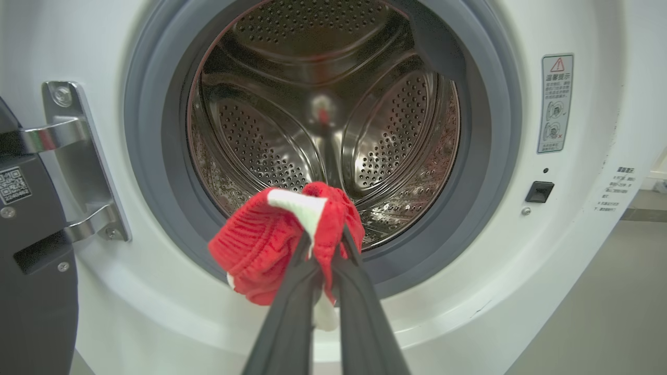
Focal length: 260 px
Q: How far back from the lens is the spot at pixel (264, 83)? Use a full sentence.
A: The distance between the lens and the spot at pixel (264, 83) is 19.0in.
Q: If I'm looking through this camera, how far away is the drum at pixel (323, 78)? Use a full sentence.
A: The drum at pixel (323, 78) lies at roughly 18.5in from the camera.
Q: Estimate how far from the lens the hinge at pixel (78, 157) is. Use a full sentence.
A: Measured from the camera, the hinge at pixel (78, 157) is 7.4in away.
Q: Find the distance between the spot at pixel (98, 220) and the camera. Use a full sentence.
A: From the viewpoint of this photo, the spot at pixel (98, 220) is 8.1in away.
Q: How far from the hinge at pixel (78, 157) is the drum at pixel (323, 78)? Use a full sentence.
A: Taking depth into account, the drum at pixel (323, 78) and the hinge at pixel (78, 157) are 14.8in apart.
Q: I want to know how far the spot at pixel (600, 113) is from the camera. Use a full sentence.
A: The distance between the lens and the spot at pixel (600, 113) is 7.7in.
Q: Depth check: is the spot at pixel (489, 205) in front of the spot at pixel (61, 238) from the camera's point of view? Write 1 for yes and 0 for no.
A: 0
